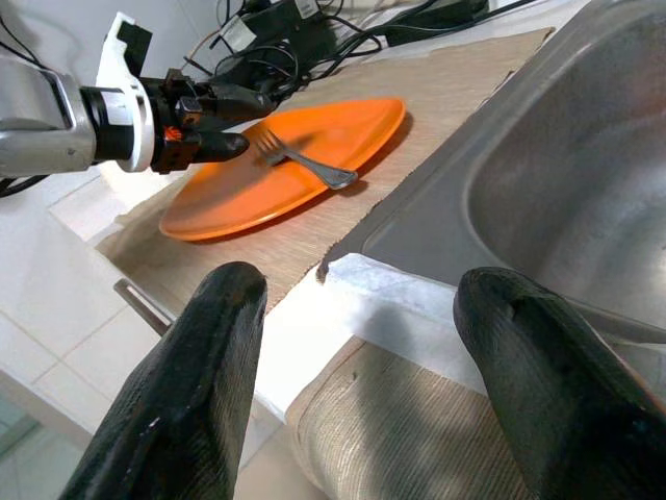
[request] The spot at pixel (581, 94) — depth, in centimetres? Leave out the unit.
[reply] 34.9
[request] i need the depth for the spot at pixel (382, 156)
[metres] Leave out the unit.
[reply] 0.325
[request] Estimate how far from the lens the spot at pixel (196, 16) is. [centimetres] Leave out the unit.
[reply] 79.9
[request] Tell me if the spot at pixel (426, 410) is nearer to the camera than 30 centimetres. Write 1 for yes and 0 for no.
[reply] 1
